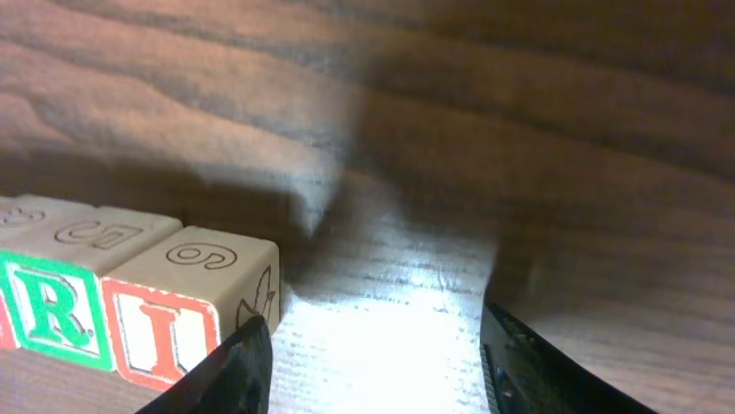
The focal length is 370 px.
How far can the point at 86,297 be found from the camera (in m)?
0.08

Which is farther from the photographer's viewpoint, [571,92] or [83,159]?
[83,159]

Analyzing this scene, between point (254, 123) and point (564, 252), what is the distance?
0.08 metres

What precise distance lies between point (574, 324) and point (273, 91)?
94 millimetres

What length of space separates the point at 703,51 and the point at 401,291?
0.08 m

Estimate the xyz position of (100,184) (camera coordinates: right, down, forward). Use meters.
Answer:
(-0.080, -0.006, 0.112)

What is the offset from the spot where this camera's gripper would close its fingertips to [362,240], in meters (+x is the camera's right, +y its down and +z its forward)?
(0.000, -0.025, 0.003)

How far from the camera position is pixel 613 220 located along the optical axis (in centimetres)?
8.2

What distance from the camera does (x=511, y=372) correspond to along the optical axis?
0.07 metres

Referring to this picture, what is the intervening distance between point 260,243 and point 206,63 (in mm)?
48

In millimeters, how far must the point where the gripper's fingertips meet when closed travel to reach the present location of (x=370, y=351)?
17

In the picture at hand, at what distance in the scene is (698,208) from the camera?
0.08 metres

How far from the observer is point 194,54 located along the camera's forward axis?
92mm

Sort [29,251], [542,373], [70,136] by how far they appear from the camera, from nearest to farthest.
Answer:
[542,373] → [29,251] → [70,136]

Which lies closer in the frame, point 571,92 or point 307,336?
point 571,92

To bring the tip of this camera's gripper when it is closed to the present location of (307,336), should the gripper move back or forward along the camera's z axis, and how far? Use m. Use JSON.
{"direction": "forward", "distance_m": 0.018}

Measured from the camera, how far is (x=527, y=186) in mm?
84

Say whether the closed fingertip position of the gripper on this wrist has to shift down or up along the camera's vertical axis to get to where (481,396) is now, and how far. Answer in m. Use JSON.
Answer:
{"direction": "down", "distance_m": 0.020}

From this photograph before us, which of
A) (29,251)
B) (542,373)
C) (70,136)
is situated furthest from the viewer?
(70,136)

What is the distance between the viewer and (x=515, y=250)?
90mm

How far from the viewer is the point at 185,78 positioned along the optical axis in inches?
3.72

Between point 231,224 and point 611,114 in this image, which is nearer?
point 611,114

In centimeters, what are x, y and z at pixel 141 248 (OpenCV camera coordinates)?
(-5.6, 1.1, 9.4)

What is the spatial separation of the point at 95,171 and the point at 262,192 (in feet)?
0.18

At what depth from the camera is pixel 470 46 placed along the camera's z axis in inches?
3.06

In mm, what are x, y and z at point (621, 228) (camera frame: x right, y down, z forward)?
(57, 5, 82)

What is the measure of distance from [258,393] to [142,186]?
0.07 metres
